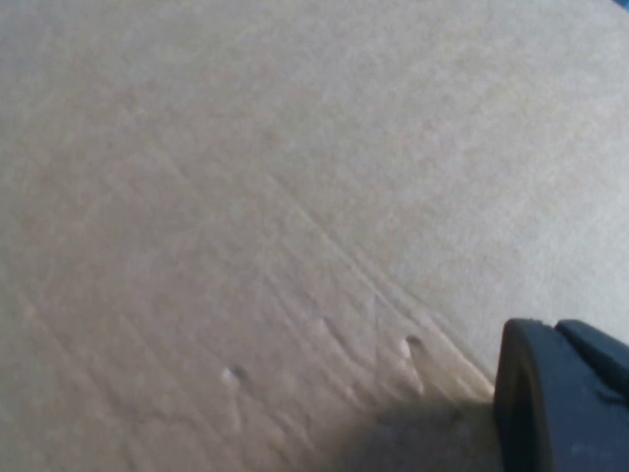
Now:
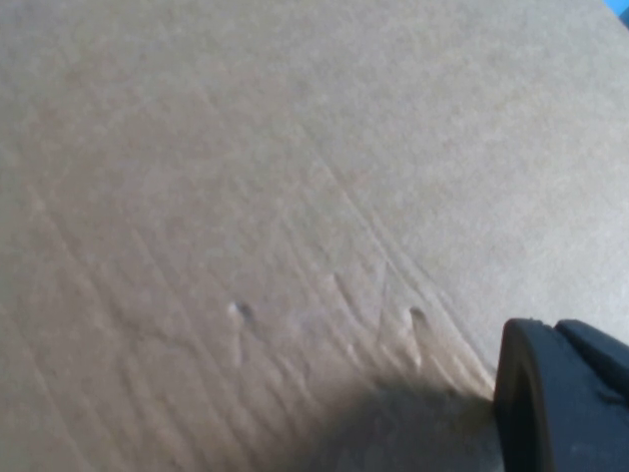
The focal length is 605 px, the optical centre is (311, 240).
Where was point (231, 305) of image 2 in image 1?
[225, 370]
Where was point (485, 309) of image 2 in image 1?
[484, 322]
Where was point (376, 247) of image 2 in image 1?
[362, 282]
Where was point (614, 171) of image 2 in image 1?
[606, 150]
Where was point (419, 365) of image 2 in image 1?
[422, 394]
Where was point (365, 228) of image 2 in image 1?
[349, 266]
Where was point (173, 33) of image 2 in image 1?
[136, 114]
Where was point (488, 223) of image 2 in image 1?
[476, 234]
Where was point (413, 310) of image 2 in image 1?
[409, 338]
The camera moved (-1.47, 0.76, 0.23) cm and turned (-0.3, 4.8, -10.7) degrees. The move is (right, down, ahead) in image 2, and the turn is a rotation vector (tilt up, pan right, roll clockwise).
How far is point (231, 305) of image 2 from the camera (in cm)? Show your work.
Same point in image 1: (225, 370)
Lens distortion: small
Corrected for the turn = (225, 370) rotated by (0.3, -4.8, 10.7) degrees = (150, 346)
Parallax in x = 150 - 231 = -81 px
Pixels from centre = 150 - 311 = -161 px
Depth = (focal length * move right - pixels from centre * move ahead) / parallax = (605 * (-1.47) - (-161) * 0.23) / (-81) = (-889.35 - (-37.03)) / (-81) = -852.32 / (-81) = 10.5 cm
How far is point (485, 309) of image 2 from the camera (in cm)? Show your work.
Same point in image 1: (484, 322)
Lens distortion: small
Corrected for the turn = (484, 322) rotated by (0.3, -4.8, 10.7) degrees = (413, 343)
Parallax in x = 413 - 485 = -72 px
Pixels from centre = 413 - 311 = 102 px
Depth = (focal length * move right - pixels from centre * move ahead) / parallax = (605 * (-1.47) - 102 * 0.23) / (-72) = (-889.35 - 23.46) / (-72) = -912.81 / (-72) = 12.7 cm
